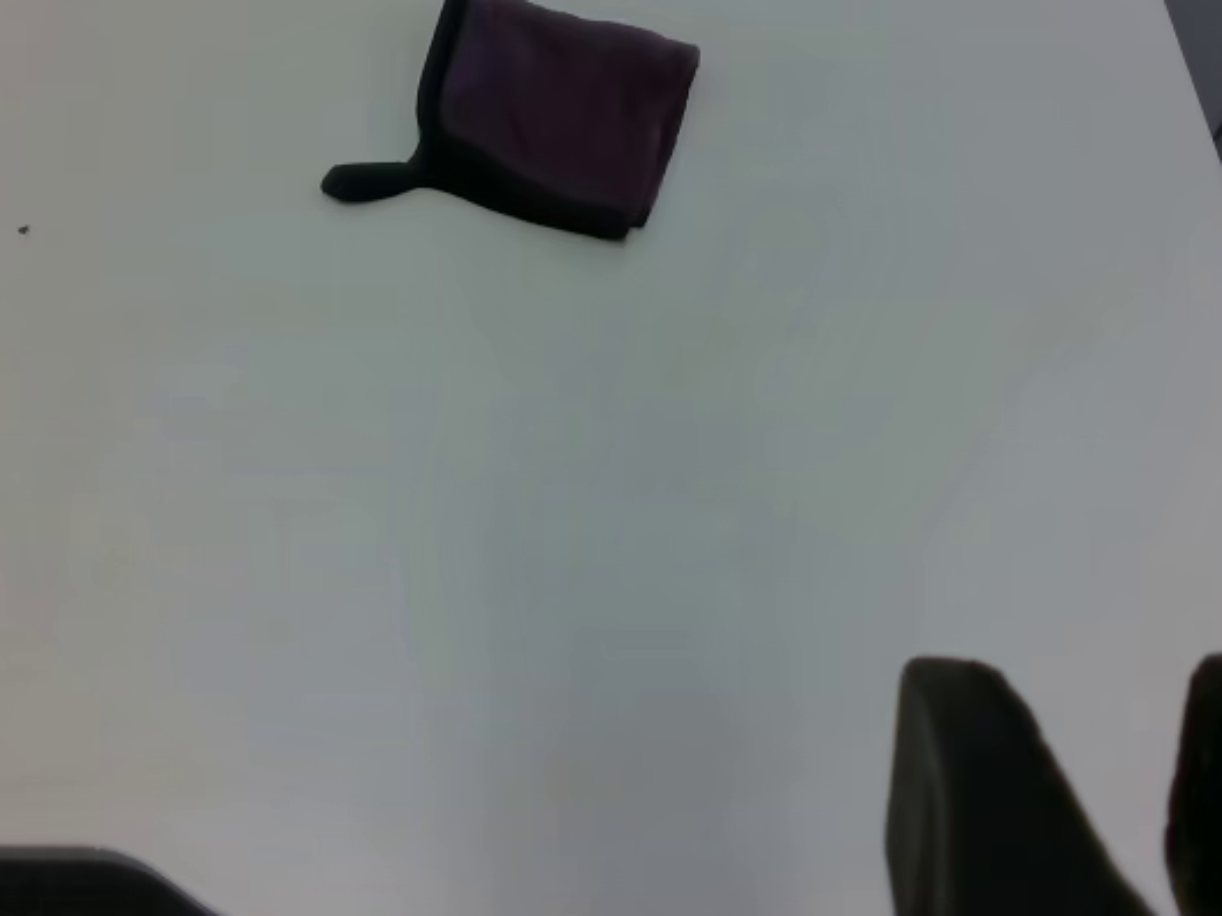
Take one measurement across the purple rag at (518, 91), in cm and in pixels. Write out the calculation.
True size ~ 9.2 cm
Edge pixels: (487, 207), (541, 8)
Apparent size = sqrt((541 - 487)**2 + (207 - 8)**2) = 206 px
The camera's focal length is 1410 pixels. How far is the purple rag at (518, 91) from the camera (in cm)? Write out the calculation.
Depth = focal length * true size / apparent size = 1410 * 9.2 / 206 = 63.0 cm
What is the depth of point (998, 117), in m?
0.65
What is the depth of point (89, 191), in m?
0.59
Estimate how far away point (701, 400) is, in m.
0.56
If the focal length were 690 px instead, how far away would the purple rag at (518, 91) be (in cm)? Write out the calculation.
Depth = focal length * true size / apparent size = 690 * 9.2 / 206 = 30.8 cm
